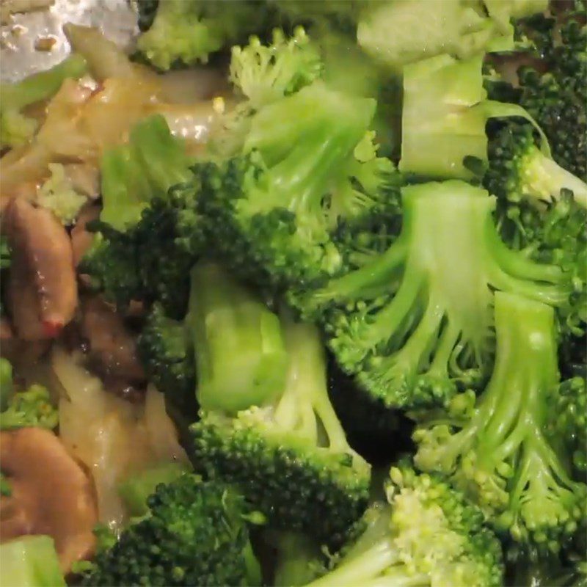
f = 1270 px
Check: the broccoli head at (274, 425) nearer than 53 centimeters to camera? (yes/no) Yes
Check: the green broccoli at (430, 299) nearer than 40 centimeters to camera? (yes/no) Yes
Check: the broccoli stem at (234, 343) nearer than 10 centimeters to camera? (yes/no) No
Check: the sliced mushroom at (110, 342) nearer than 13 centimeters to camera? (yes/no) No
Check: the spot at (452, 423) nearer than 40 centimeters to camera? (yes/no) Yes
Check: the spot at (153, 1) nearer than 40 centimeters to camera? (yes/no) Yes
